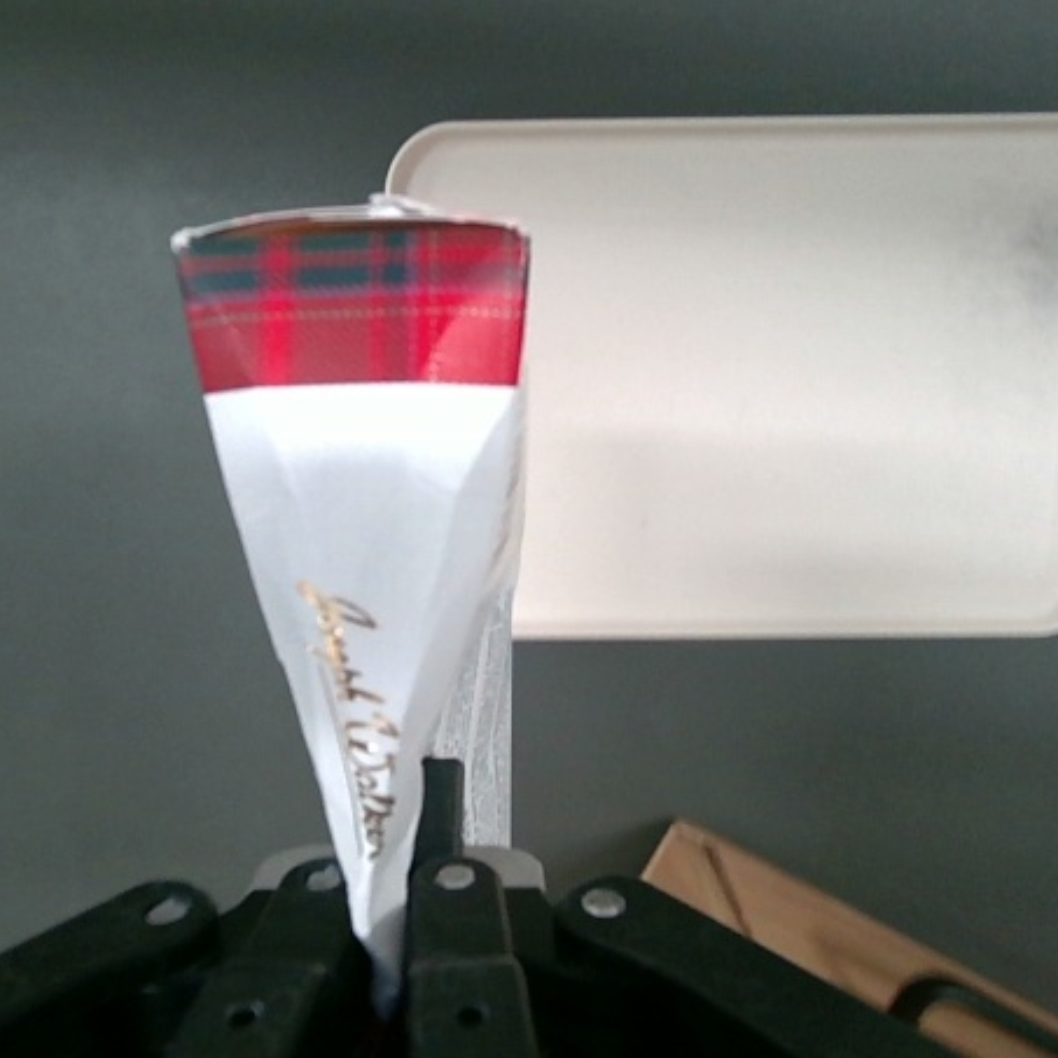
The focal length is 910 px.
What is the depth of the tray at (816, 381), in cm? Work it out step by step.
Physical span: about 26.7 cm
Edge pixels: (764, 119), (768, 635)
Apparent span = sqrt((768 - 764)^2 + (635 - 119)^2) = 516 px
Distance from the camera = focal length * physical span / apparent span = 910 * 26.7 / 516 = 47.1 cm
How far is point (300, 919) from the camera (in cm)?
10.8
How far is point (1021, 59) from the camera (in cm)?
44.4
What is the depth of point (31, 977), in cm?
9.6
